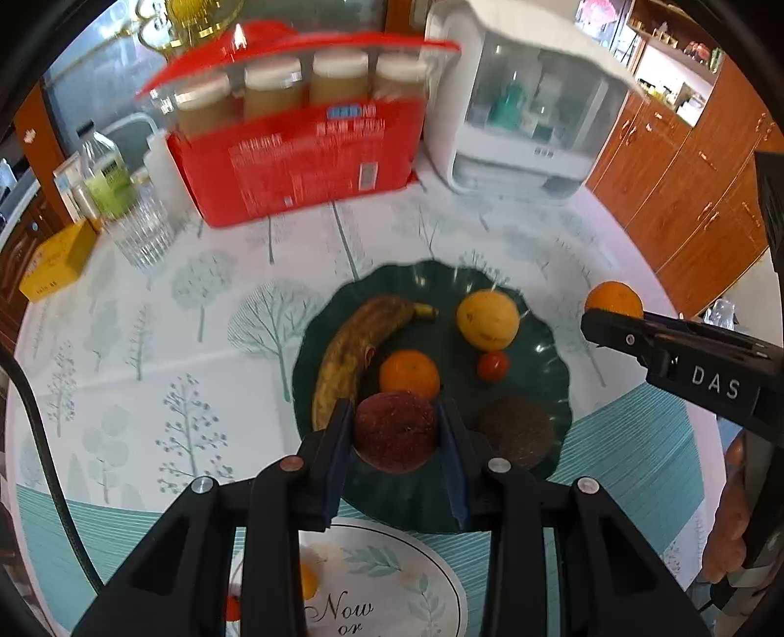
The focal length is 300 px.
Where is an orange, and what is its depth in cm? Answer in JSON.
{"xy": [406, 370], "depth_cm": 21.8}
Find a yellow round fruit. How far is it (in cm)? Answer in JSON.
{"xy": [488, 317], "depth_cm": 23.6}
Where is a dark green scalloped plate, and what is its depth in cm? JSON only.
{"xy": [412, 501], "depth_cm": 19.9}
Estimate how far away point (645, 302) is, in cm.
34.4
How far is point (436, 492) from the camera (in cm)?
20.8
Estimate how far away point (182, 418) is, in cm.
21.6
